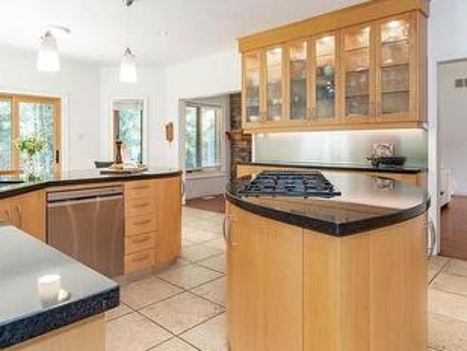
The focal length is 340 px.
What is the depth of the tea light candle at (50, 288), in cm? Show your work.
Edge pixels: (49, 274), (49, 303)
Actual span ≈ 5.1 cm
Span in the image = 303 − 274 = 29 px
Distance from the camera = focal length × actual span / span in the image = 340 × 5.1 / 29 = 59.8 cm
